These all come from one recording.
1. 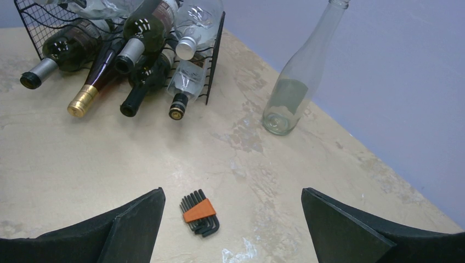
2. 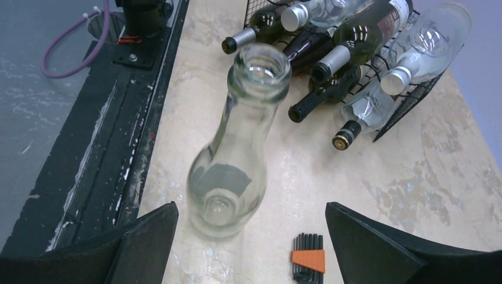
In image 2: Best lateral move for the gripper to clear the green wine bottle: left.
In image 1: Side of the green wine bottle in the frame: left.
